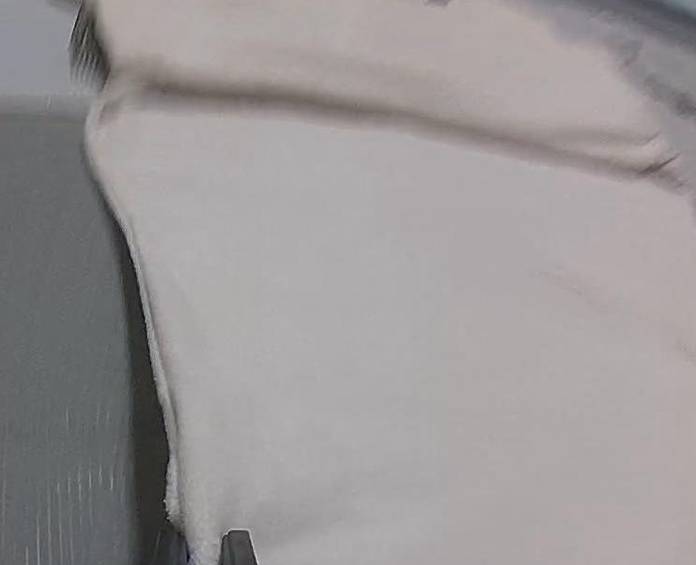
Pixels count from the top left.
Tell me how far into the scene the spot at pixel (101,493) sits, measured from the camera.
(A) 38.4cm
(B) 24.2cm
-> (B)
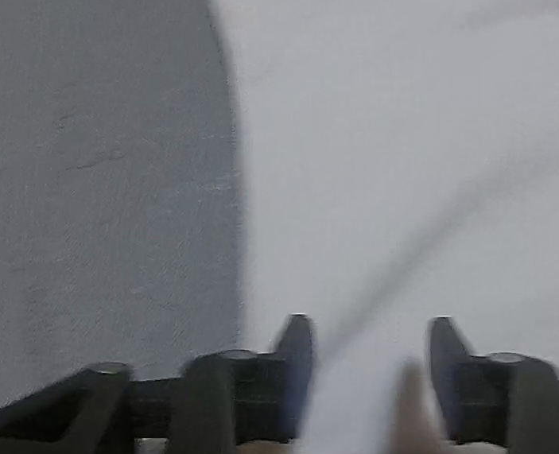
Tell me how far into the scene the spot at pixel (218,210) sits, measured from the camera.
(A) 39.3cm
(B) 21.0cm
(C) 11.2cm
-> (B)
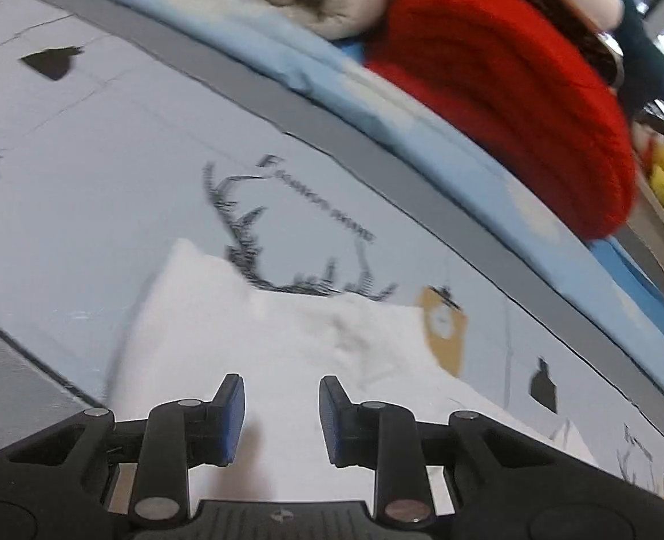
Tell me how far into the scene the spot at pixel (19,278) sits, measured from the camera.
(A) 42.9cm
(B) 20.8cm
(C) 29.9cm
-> (B)
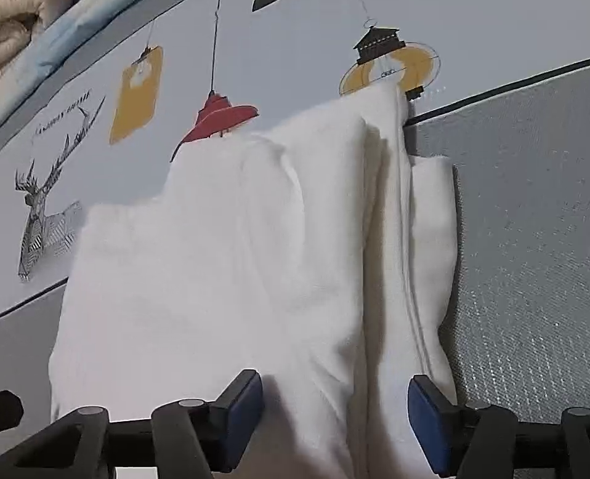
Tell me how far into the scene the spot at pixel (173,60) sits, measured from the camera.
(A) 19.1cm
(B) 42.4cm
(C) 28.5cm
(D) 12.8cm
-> (B)
